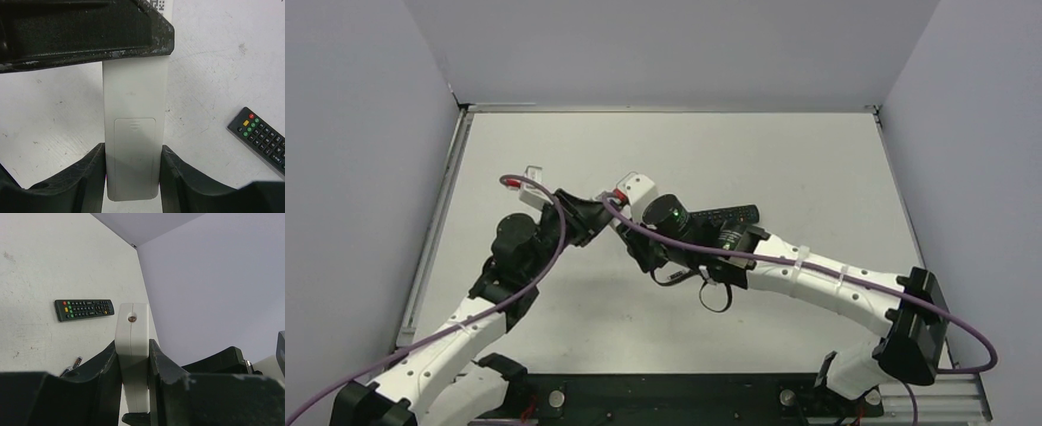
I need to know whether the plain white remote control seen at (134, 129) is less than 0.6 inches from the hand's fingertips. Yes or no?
No.
